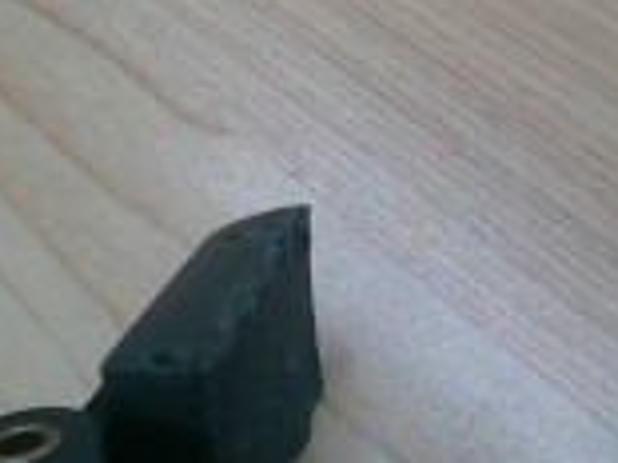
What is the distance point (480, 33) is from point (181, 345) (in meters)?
0.083

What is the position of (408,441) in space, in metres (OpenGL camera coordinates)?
(0.012, -0.025, -0.104)

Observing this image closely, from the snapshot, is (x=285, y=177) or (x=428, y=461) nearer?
(x=428, y=461)

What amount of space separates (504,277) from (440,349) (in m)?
0.013

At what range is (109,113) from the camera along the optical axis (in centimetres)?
13.7

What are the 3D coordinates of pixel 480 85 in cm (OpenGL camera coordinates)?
(2.6, 2.2, -12.8)

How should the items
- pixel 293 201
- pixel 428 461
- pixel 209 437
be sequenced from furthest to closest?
pixel 293 201 > pixel 428 461 > pixel 209 437

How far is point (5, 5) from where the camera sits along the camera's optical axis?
0.153m

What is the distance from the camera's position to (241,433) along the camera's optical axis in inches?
2.88

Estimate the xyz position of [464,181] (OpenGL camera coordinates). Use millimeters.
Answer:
(22, 7, -121)

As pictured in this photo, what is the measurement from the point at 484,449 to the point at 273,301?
0.036 meters

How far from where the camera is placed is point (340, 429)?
4.18 inches

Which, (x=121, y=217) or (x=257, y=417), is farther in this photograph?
(x=121, y=217)

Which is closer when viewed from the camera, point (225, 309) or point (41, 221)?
point (225, 309)

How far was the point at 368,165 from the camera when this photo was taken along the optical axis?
12.5cm

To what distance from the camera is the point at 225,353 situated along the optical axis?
70 mm

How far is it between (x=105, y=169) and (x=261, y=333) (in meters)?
0.062

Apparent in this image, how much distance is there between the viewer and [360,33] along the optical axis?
0.137 m

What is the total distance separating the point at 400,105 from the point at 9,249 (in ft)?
0.188

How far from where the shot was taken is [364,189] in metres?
0.123

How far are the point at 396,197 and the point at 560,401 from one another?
3.6cm

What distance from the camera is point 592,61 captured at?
127 mm

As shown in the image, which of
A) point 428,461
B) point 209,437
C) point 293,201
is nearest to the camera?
point 209,437
